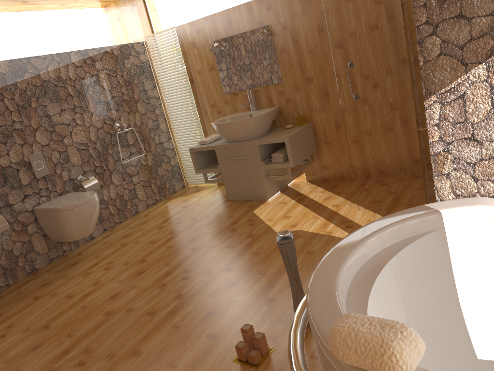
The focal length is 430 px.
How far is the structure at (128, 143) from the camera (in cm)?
434.0
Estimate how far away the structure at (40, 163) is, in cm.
365.6
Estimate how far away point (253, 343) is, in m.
1.85
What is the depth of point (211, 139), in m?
4.31
